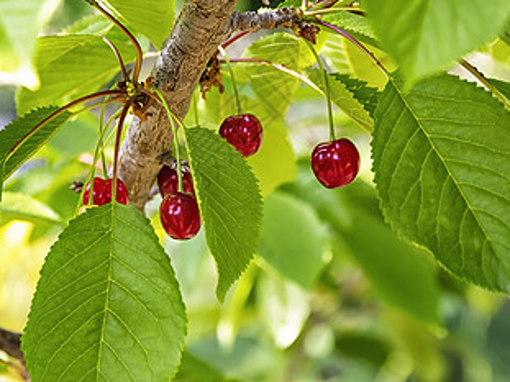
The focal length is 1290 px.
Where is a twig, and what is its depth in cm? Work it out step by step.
Pixel: (263, 20)
Endpoints: (230, 22), (297, 17)
Span in pixels = √((297 − 230)² + (22 − 17)²) = 67 px
Physical span ≈ 2.7 cm
Depth = focal length × physical span / span in pixels = 1290 × 2.7 / 67 = 52.0 cm
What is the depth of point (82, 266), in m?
0.476
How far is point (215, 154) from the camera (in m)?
0.501
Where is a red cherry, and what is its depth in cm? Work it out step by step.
Pixel: (335, 163)
Endpoints: (320, 181), (351, 143)
Span in pixels = √((351 − 320)² + (181 − 143)²) = 49 px
Physical span ≈ 2.2 cm
Depth = focal length × physical span / span in pixels = 1290 × 2.2 / 49 = 57.9 cm
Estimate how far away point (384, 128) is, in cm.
47.6
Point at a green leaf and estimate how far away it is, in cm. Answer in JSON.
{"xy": [458, 179], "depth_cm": 47.0}
